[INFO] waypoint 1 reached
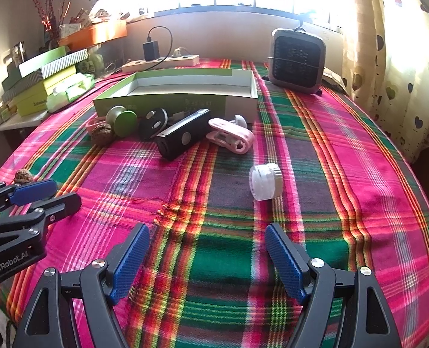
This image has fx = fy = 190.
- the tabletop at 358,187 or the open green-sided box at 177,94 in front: tabletop
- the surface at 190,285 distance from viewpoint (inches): 3.8
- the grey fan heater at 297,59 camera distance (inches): 11.2
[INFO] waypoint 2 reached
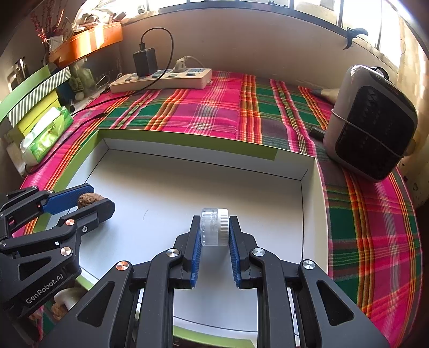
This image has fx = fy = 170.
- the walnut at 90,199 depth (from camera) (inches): 4.4
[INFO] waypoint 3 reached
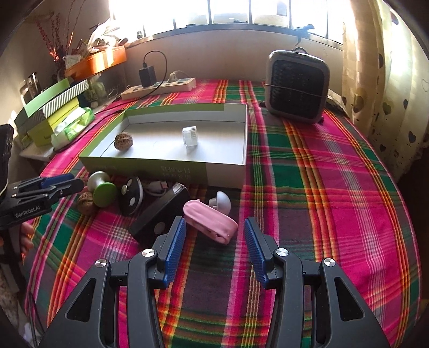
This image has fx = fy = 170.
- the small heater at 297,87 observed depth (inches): 8.8
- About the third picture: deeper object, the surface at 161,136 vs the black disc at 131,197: surface at 161,136
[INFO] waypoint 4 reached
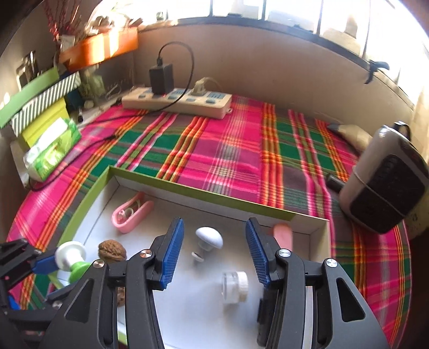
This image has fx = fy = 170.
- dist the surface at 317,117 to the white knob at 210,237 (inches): 16.8
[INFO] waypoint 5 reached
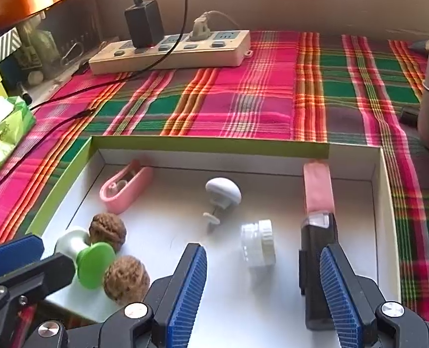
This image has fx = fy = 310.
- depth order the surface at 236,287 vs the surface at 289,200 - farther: surface at 289,200
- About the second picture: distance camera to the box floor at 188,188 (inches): 5.9
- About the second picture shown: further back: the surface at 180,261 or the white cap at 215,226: white cap at 215,226
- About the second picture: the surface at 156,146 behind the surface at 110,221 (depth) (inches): 1.4
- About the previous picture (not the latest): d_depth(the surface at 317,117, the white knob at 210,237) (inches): 9.1
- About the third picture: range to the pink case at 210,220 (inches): 5.1
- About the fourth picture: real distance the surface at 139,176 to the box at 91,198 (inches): 2.4
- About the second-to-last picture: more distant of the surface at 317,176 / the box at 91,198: surface at 317,176
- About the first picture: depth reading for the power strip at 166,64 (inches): 19.0
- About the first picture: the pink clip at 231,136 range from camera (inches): 7.1
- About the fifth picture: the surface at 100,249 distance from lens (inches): 7.2
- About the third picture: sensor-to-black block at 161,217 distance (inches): 5.4
